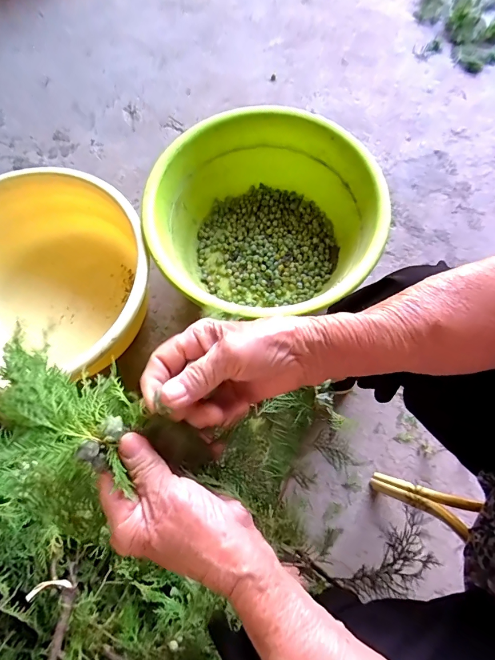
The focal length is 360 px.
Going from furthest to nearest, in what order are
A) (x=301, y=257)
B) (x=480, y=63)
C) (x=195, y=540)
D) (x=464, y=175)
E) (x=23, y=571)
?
1. (x=480, y=63)
2. (x=464, y=175)
3. (x=301, y=257)
4. (x=23, y=571)
5. (x=195, y=540)

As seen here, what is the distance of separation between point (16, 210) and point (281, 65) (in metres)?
0.796

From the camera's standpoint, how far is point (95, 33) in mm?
1054

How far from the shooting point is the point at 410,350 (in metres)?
0.269

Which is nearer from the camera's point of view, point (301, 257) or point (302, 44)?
point (301, 257)

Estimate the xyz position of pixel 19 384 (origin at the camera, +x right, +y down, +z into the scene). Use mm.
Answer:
(-152, 36, 239)

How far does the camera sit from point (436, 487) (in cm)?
68.9

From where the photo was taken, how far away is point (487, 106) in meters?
0.971

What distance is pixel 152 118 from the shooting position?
98.4cm

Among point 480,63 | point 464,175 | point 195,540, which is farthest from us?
point 480,63

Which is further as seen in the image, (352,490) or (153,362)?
(352,490)

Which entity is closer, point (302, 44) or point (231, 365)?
point (231, 365)

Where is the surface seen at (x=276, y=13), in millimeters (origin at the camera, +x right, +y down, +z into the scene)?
(87, -955, 1082)

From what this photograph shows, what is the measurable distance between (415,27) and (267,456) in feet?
4.287

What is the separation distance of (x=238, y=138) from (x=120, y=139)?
1.280ft

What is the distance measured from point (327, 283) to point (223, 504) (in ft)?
2.044

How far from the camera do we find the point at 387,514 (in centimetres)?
67.8

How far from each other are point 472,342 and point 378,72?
107.5 centimetres

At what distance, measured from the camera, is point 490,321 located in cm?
25.7

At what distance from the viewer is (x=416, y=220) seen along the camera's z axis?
0.875 m

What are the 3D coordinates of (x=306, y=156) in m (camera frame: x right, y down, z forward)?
(0.129, -0.379, 0.784)

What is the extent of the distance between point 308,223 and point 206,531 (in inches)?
29.01

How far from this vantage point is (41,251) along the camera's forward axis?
783 mm
